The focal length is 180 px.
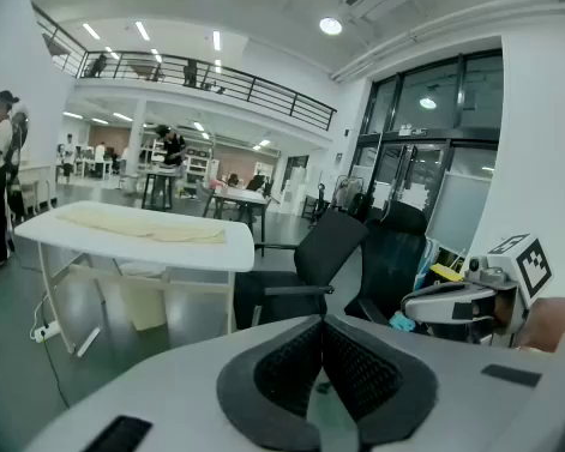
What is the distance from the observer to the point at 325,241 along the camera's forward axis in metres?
1.055

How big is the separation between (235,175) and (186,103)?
252.3 centimetres

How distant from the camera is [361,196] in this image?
12.296ft

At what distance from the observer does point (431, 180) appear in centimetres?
246.5

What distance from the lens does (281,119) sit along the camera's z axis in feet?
15.564

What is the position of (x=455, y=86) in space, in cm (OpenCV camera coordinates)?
(308.4, -272.3, 192.5)

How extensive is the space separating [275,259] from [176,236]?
1.846 m

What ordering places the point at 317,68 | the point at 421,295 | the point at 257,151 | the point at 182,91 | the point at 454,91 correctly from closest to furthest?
the point at 421,295 → the point at 454,91 → the point at 182,91 → the point at 317,68 → the point at 257,151

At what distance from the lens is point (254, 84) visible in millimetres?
4431

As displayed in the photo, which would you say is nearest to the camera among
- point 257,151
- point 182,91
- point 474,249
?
point 474,249

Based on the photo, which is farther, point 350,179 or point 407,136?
point 350,179

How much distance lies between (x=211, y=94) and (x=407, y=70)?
491.8 cm

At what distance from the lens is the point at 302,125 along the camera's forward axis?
4.944 metres

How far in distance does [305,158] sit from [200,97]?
431.0 cm

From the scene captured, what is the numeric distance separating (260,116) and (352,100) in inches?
105.92

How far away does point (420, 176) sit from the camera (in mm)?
2686

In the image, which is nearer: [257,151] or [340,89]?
[340,89]

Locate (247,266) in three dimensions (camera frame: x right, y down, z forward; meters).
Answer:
(-0.140, 0.160, 0.717)

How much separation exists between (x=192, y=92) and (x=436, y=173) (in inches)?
228.11

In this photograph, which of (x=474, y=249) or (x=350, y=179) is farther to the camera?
(x=350, y=179)

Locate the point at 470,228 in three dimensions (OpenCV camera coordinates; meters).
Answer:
(2.774, 0.033, 1.815)

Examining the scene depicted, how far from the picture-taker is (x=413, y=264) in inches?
37.48

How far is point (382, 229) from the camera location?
912mm
